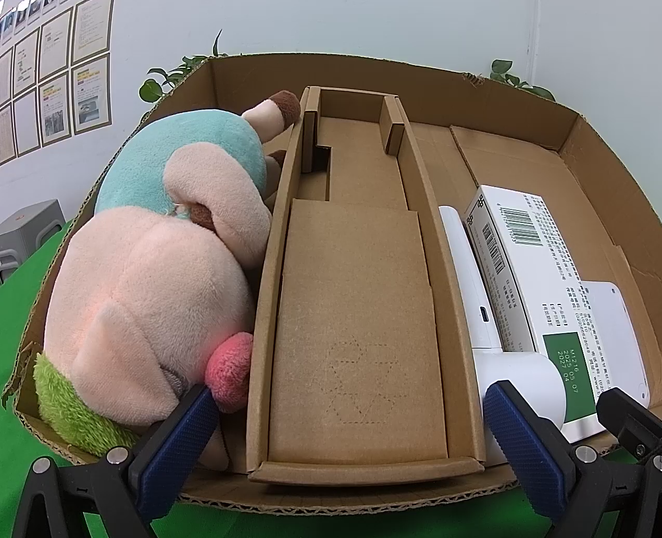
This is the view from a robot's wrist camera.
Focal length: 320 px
Depth-wise, how much farther is the shallow cardboard box seen at (x=610, y=160) than the white handheld fan seen at (x=485, y=327)? Answer in a sentence.
=> In this image, the shallow cardboard box seen at (x=610, y=160) is behind the white handheld fan seen at (x=485, y=327) by roughly 10.3 cm.
Do you think the spot at pixel (x=101, y=188) or the spot at pixel (x=434, y=44) is closer to the camera? Answer in a sentence.
=> Of the spot at pixel (x=101, y=188) and the spot at pixel (x=434, y=44), the shallower in depth is the spot at pixel (x=101, y=188).
Estimate how far from the lens the long cardboard insert tray seen at (x=360, y=306) is. Answer in a sentence.
=> The long cardboard insert tray seen at (x=360, y=306) sits 14.0 cm from the camera.
Find the depth of the spot at pixel (x=522, y=388). Answer in a sentence.
=> The distance from the camera to the spot at pixel (x=522, y=388) is 11.3 cm.
Quick one: the spot at pixel (x=485, y=221) nearer the lens than the spot at pixel (x=205, y=283)? Return a boolean.
=> False
